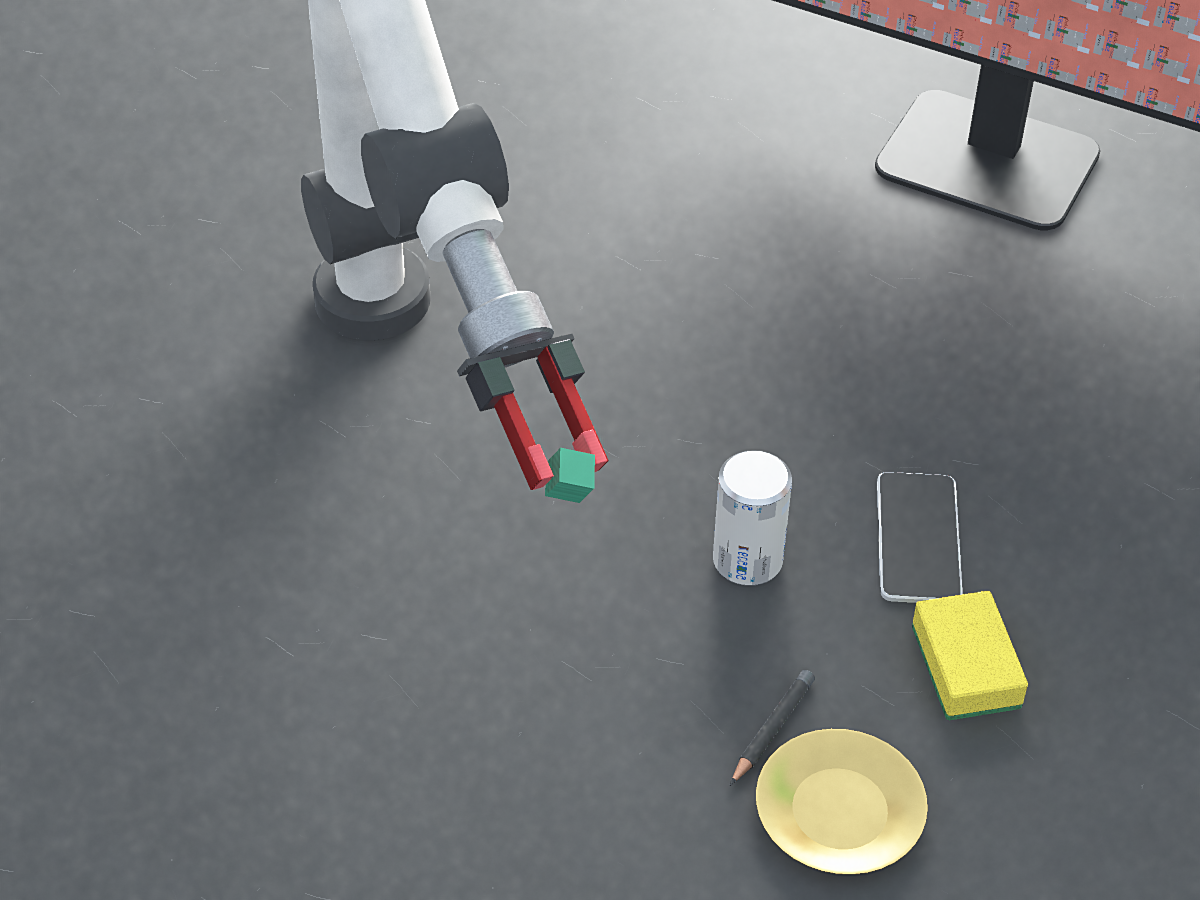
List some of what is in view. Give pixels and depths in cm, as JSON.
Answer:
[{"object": "sponge", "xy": [969, 655], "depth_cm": 191.8}, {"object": "cube", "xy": [571, 475], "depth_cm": 176.9}]

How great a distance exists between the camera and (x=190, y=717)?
75.20 inches

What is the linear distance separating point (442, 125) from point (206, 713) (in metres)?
0.558

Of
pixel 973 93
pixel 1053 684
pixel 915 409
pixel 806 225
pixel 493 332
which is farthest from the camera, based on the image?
pixel 973 93

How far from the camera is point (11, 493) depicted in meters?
2.084

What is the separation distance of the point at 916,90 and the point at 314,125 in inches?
27.43

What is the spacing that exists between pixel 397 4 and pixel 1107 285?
87.6cm

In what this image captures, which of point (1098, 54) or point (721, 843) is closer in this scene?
point (721, 843)

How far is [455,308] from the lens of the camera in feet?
7.421

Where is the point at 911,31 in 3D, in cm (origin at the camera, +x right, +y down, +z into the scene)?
(33.9, -45.5, 235.1)

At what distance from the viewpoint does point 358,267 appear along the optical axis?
2184mm

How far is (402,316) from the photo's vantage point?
7.264 feet

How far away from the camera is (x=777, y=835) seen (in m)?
1.815

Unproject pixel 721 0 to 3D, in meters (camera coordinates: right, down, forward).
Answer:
(0.148, -0.546, 2.627)

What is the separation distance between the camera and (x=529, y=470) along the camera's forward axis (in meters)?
1.770

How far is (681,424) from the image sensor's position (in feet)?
7.064

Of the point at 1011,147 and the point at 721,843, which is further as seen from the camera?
the point at 1011,147

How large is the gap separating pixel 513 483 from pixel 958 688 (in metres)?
0.481
